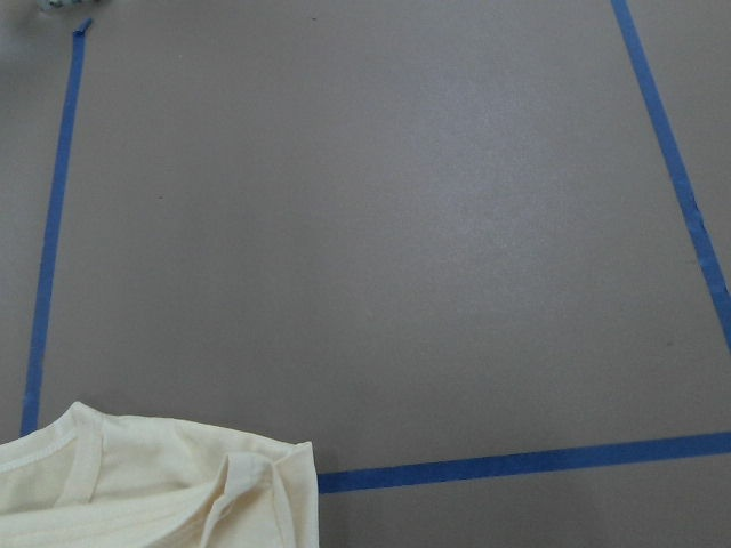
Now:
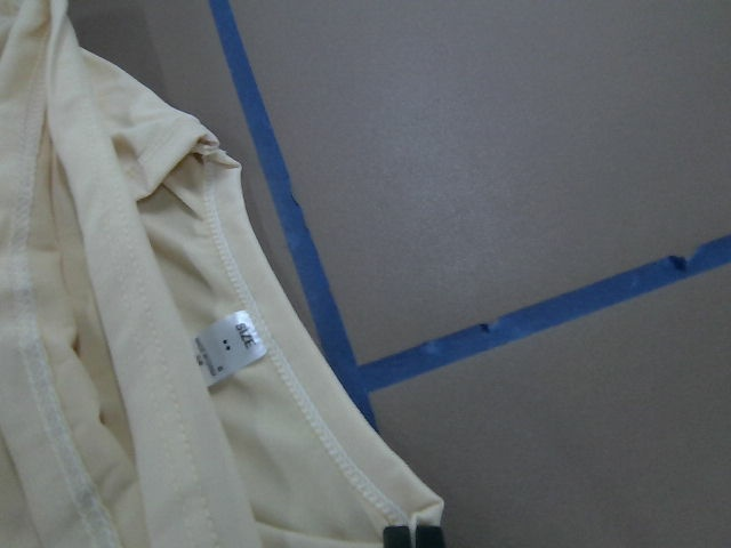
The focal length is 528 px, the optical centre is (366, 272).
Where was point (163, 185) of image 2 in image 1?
out of view
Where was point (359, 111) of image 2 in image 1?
[111, 302]
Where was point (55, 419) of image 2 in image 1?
out of view
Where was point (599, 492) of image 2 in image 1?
out of view
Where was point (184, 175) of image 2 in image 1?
out of view
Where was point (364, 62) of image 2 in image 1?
[133, 259]
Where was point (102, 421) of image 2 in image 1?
out of view
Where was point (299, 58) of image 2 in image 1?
[93, 244]
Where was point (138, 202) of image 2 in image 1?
out of view
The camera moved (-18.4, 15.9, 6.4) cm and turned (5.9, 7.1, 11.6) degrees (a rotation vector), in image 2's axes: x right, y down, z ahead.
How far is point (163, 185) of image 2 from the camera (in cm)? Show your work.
In image 1: out of view, so can't triangulate
Depth by eye ~ 21.5 cm
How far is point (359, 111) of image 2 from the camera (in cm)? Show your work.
In image 1: (111, 302)
Lens distortion: small
Without the rotation = (111, 302) rotated by (-5.9, -7.1, -11.6) degrees = (38, 423)
Disparity in x = 38 - 359 = -321 px
Pixels from centre = 38 - 366 = -328 px
Depth = (focal length * move right - pixels from centre * move ahead) / disparity = (528 * (-18.4) - (-328) * 6.4) / (-321) = (-9715.2 - (-2099.2)) / (-321) = -7616 / (-321) = 23.7 cm
